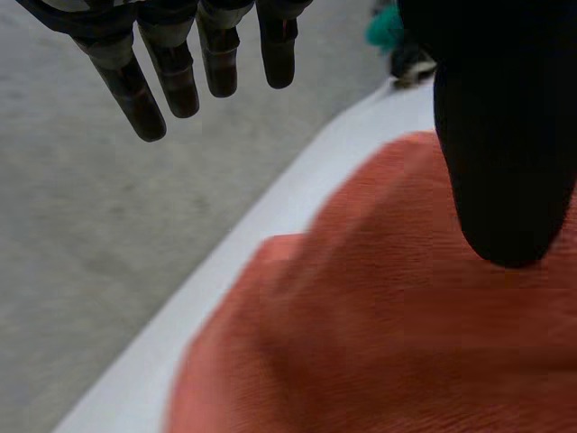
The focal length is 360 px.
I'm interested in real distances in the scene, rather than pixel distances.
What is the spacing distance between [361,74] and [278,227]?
30.27 inches

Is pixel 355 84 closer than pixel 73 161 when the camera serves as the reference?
No

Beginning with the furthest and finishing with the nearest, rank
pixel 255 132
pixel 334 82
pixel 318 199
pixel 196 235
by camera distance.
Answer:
pixel 334 82 → pixel 255 132 → pixel 196 235 → pixel 318 199

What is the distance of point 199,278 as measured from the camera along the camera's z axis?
523 millimetres

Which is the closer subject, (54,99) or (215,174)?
(54,99)

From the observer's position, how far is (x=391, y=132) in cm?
43.4

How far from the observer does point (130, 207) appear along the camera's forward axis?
54.0cm

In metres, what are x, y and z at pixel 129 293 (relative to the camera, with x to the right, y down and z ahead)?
(-0.232, 0.107, 0.510)

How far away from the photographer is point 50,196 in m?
0.477

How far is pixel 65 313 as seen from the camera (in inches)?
17.94

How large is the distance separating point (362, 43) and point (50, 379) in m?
1.110

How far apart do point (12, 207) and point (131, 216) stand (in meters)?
0.145

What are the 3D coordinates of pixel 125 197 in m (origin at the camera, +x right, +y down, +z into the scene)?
(-0.250, -0.034, 0.539)

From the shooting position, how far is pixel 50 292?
45.2 cm

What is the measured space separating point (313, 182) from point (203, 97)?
313 millimetres

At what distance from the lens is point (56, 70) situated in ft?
1.706

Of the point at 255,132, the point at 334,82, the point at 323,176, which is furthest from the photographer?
the point at 334,82

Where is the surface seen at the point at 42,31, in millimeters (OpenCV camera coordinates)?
(-367, -280, 522)

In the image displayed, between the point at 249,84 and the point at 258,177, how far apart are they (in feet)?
0.691

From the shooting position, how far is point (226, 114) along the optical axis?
697mm

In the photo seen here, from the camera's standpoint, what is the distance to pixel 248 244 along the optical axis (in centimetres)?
47.9

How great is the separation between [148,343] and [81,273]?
139 millimetres

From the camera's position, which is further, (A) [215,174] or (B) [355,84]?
(B) [355,84]
